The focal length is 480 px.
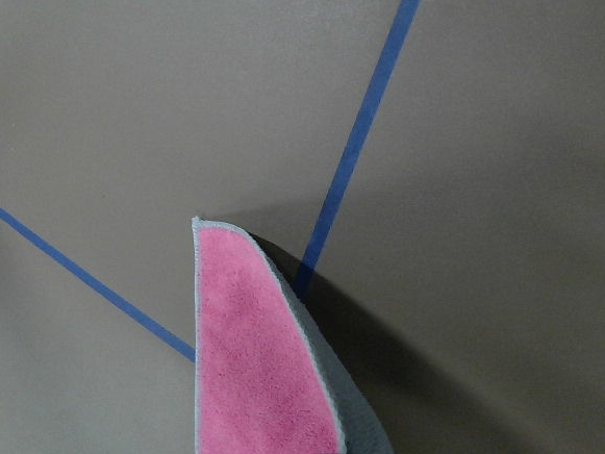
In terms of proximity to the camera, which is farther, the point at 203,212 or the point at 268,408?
the point at 203,212

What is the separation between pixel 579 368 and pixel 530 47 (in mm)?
161

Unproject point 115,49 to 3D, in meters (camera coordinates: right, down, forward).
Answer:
(-0.144, -0.136, 0.367)

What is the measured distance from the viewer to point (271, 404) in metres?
0.308

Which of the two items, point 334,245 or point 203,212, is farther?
point 203,212

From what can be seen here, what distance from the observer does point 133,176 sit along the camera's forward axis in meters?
0.371

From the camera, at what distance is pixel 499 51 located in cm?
24.2

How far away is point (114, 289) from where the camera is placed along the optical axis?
39.5 centimetres

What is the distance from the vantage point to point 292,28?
0.966 ft

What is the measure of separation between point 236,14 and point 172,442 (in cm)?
32.3

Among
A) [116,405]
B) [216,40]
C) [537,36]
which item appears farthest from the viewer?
[116,405]

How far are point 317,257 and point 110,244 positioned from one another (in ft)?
0.617

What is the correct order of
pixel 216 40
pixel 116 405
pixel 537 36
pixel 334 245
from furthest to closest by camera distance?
pixel 116 405, pixel 216 40, pixel 334 245, pixel 537 36

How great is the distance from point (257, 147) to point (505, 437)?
0.734ft

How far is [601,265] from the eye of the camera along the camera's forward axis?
9.12 inches

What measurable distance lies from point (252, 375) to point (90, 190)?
208 millimetres

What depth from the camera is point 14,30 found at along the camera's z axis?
42.1cm

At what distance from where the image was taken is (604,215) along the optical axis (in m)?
0.229

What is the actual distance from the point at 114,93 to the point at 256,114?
134 millimetres

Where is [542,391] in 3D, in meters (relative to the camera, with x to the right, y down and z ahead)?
(0.124, 0.085, 0.250)

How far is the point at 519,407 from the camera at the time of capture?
0.840 ft

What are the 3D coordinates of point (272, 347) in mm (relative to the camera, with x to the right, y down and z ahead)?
(-19, 77, 306)

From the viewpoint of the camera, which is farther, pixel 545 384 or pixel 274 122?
pixel 274 122
